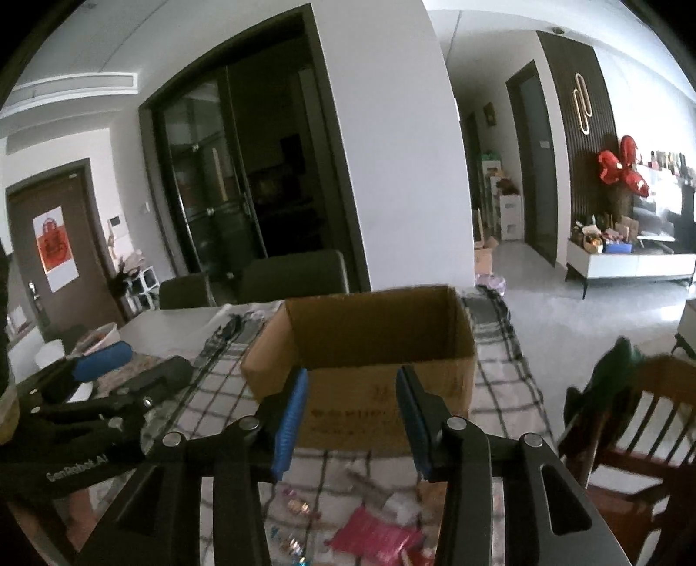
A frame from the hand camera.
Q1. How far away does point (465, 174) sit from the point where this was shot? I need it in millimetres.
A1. approx. 1134 millimetres

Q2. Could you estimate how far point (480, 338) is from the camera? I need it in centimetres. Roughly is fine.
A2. approx. 44 centimetres

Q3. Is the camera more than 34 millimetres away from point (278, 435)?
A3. yes

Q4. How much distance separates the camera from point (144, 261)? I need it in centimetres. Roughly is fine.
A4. approx. 178 centimetres

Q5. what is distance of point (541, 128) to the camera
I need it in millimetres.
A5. approx. 1762 millimetres

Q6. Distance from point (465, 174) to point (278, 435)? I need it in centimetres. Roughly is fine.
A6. approx. 138 centimetres

